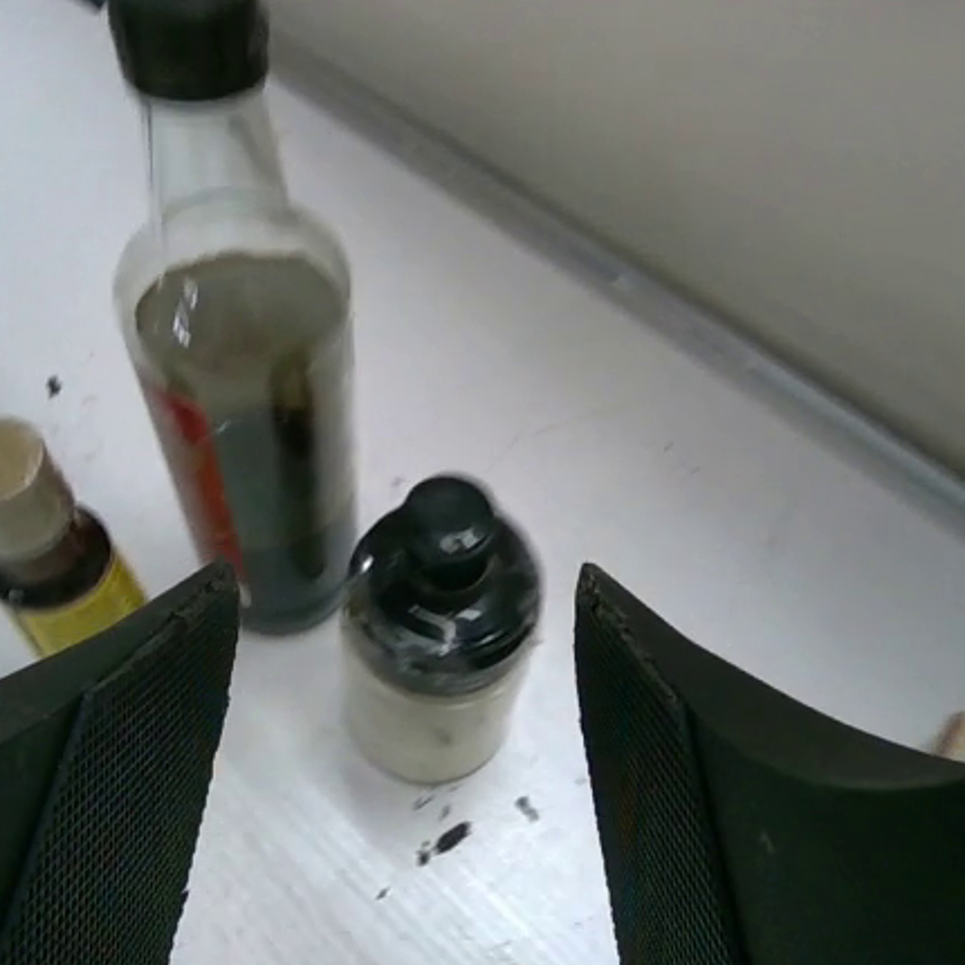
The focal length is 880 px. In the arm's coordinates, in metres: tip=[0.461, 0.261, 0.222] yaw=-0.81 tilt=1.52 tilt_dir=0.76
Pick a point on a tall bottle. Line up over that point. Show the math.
Tall bottle: pixel (232, 288)
Going straight down, the gripper lands at: (386, 866)
Gap right in the picture: about -0.046 m
Gap up in the picture: about 0.098 m
Picture right, in the arm's axes = (cos(yaw), sin(yaw)) = (cos(-0.81), sin(-0.81)) = (0.689, -0.724)
Picture up, in the arm's axes = (-sin(yaw), cos(yaw)) = (0.724, 0.689)
Move = gap right * picture right + gap up * picture up = -0.046 * (0.689, -0.724) + 0.098 * (0.724, 0.689) = (0.039, 0.101) m
Goal = tip + move = (0.461, 0.261) + (0.039, 0.101) = (0.500, 0.362) m
Distance to move = sqrt(0.039^2 + 0.101^2) = 0.108 m
Lined up before the move (within 0.02 m)? 0.108 >= 0.02, so no
